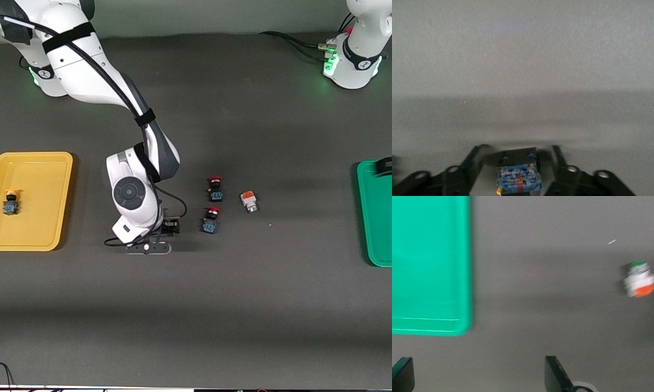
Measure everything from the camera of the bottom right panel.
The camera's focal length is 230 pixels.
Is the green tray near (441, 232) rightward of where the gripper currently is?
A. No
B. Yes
A.
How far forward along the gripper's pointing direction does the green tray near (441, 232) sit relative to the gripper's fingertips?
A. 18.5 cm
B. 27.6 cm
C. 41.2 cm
B.
